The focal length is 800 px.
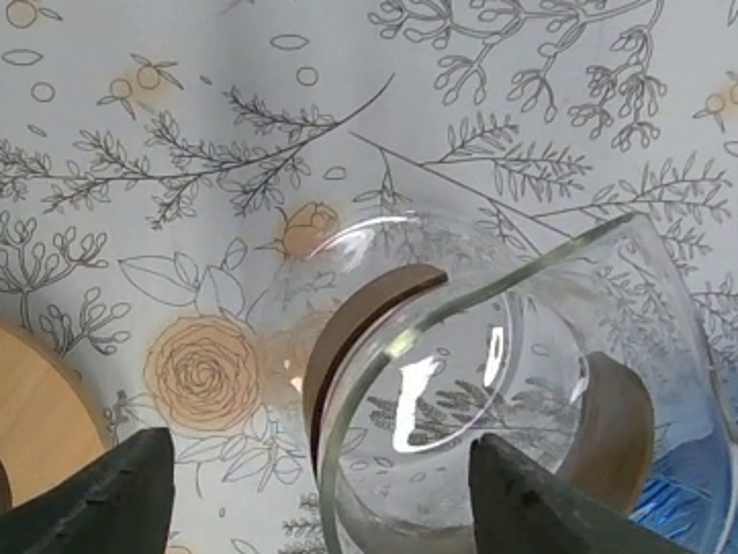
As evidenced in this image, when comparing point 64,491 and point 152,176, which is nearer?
point 64,491

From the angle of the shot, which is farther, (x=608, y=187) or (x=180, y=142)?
(x=608, y=187)

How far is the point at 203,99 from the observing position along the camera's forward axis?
0.245 meters

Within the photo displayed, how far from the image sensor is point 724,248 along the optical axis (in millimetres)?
275

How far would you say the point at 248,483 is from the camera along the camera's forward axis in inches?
10.23

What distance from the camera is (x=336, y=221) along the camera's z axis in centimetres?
25.5

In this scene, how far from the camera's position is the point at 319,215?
254mm

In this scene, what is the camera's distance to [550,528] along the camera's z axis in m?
0.094

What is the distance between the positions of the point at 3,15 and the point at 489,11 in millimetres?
146

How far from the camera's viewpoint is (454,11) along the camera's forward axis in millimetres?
253

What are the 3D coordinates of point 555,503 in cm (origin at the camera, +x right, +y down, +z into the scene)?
(2.4, 2.9, 10.2)

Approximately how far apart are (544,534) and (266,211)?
173 mm

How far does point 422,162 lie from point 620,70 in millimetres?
70

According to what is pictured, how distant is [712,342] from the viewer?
27.8 centimetres

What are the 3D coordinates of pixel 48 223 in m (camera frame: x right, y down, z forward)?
(-0.099, -0.016, 0.242)

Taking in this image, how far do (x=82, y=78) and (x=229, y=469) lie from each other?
13.0 cm

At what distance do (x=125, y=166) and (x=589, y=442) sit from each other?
6.18 inches

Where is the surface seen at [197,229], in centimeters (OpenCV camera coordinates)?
(-5.4, -1.4, 24.8)

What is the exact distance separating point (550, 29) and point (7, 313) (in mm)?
191

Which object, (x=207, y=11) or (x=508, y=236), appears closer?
(x=207, y=11)

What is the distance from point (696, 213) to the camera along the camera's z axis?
27.2 cm

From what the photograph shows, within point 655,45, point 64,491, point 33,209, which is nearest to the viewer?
point 64,491

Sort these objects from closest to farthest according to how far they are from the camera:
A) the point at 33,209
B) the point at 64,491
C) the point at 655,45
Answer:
1. the point at 64,491
2. the point at 33,209
3. the point at 655,45
